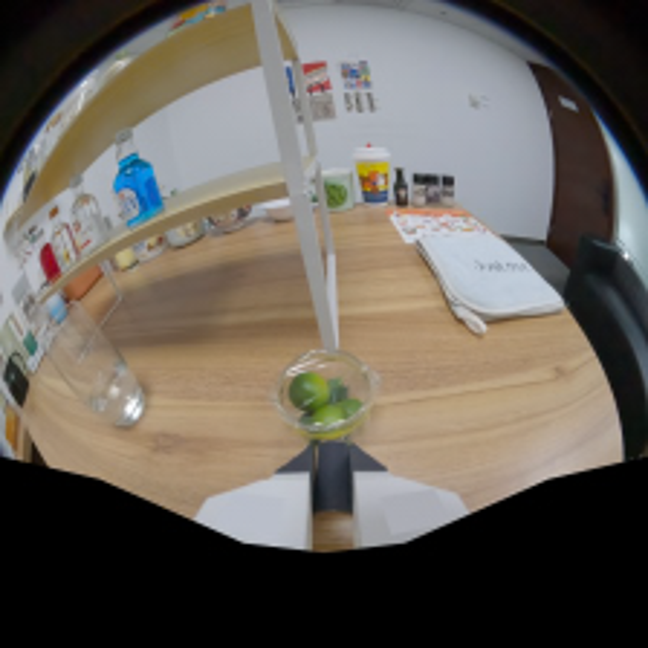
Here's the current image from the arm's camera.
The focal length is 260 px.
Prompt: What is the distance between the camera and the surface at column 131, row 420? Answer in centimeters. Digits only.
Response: 18.9

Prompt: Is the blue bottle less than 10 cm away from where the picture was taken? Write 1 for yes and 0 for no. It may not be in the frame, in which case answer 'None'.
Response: 0

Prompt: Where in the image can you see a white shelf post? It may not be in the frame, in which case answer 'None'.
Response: column 310, row 218

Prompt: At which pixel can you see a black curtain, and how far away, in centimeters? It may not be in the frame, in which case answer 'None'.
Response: None

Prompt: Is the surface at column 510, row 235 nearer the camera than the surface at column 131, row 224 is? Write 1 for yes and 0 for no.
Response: 0

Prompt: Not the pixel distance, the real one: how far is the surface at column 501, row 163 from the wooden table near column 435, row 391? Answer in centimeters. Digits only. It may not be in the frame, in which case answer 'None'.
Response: 236.3

